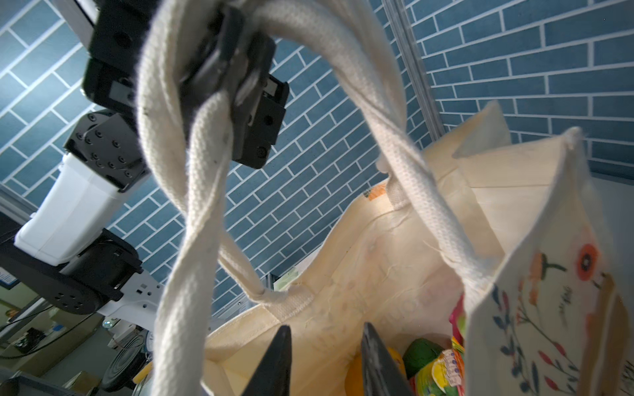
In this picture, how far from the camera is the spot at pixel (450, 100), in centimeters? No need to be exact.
64 centimeters.
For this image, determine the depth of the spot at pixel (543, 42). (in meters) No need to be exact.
It's roughly 0.38 meters from the lens.
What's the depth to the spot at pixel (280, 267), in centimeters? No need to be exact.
It's roughly 80 centimeters from the lens.
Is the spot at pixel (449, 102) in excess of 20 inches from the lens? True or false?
True
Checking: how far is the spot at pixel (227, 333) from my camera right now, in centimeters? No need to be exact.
Looks like 22 centimeters.
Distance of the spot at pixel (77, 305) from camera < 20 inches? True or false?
True
